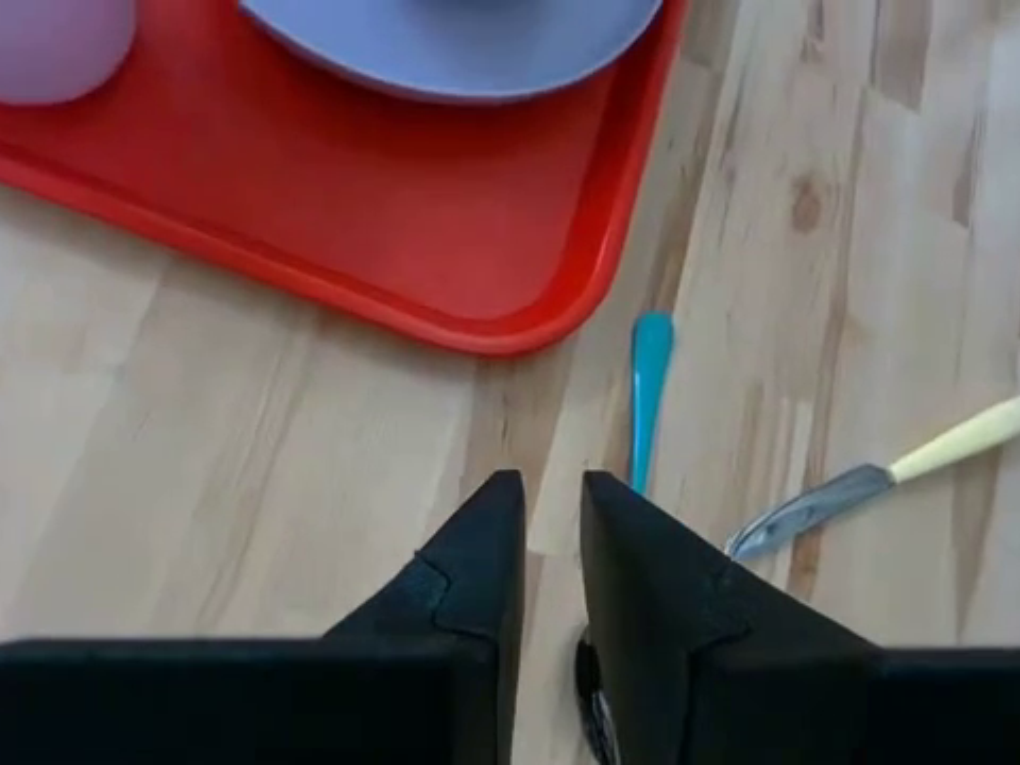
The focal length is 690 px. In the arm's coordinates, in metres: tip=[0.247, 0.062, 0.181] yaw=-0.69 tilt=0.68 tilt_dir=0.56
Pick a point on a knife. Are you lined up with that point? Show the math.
Knife: pixel (1010, 417)
Where the gripper would land if it went straight down: (413, 564)
Gap right in the picture ≈ 0.320 m
Gap up in the picture ≈ 0.077 m
Picture right, in the arm's axes = (cos(yaw), sin(yaw)) = (cos(-0.69), sin(-0.69)) = (0.771, -0.637)
Picture up, in the arm's axes = (-sin(yaw), cos(yaw)) = (0.637, 0.771)
Move = gap right × picture right + gap up × picture up = 0.320 × (0.771, -0.637) + 0.077 × (0.637, 0.771) = (0.296, -0.144) m
New position = tip + move = (0.247, 0.062) + (0.296, -0.144) = (0.543, -0.082) m
Distance to move = √(0.296² + (-0.144)²) = 0.329 m
Lined up (within 0.02 m)? 0.329 ≥ 0.02, so no
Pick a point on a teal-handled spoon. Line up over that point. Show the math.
Teal-handled spoon: pixel (651, 351)
Where the gripper would land if it went straight down: (413, 564)
Gap right in the picture ≈ 0.110 m
Gap up in the picture ≈ 0.100 m
Picture right, in the arm's axes = (cos(yaw), sin(yaw)) = (cos(-0.69), sin(-0.69)) = (0.771, -0.637)
Picture up, in the arm's axes = (-sin(yaw), cos(yaw)) = (0.637, 0.771)
Move = gap right × picture right + gap up × picture up = 0.110 × (0.771, -0.637) + 0.100 × (0.637, 0.771) = (0.149, 0.007) m
New position = tip + move = (0.247, 0.062) + (0.149, 0.007) = (0.396, 0.069) m
Distance to move = √(0.149² + 0.007²) = 0.149 m
Lined up already (within 0.02 m)? 0.149 ≥ 0.02, so no
